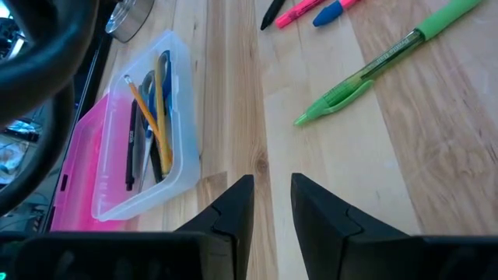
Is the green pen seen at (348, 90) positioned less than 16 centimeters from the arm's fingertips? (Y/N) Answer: Y.
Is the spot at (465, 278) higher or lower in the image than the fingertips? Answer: Lower.
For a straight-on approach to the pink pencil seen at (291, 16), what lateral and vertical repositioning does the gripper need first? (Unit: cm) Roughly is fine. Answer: Right 3 centimeters / up 9 centimeters.
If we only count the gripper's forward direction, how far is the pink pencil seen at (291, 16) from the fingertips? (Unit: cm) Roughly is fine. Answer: 16 centimeters.
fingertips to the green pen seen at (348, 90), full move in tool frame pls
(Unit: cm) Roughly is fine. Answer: Right 6 centimeters / up 3 centimeters / forward 8 centimeters.
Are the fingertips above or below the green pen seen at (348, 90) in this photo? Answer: Below.
